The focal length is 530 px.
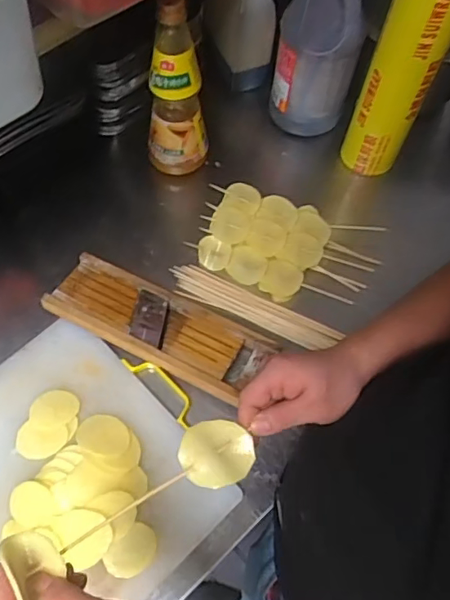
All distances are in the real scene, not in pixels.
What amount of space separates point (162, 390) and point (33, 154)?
40.2 cm

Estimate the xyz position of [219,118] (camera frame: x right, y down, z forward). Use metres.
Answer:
(-0.011, -0.310, 0.915)

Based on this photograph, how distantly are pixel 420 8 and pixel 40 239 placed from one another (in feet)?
1.945

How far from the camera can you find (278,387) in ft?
1.467

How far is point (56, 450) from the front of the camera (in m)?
0.628

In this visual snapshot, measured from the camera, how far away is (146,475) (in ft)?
2.028

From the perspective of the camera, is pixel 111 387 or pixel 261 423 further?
pixel 111 387

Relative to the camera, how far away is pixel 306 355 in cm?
46.0

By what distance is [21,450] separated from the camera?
63.0 centimetres

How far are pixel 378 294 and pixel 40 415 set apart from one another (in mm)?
478

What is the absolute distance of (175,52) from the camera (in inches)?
26.86

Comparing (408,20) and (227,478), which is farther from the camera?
(408,20)

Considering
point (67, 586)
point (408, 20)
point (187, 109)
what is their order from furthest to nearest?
point (187, 109)
point (408, 20)
point (67, 586)

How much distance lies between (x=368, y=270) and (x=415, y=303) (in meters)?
0.284

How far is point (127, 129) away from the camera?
86.2cm

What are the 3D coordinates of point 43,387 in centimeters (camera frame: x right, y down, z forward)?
(-23.0, 11.1, 66.2)

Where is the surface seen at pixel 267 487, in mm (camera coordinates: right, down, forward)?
(50, 226, 646)

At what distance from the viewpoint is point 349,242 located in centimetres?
80.5

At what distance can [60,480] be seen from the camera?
0.601m

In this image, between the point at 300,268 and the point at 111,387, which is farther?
the point at 300,268

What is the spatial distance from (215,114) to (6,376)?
552mm

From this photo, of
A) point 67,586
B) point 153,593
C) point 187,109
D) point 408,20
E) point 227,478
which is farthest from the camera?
point 187,109

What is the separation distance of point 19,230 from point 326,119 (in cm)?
51.5
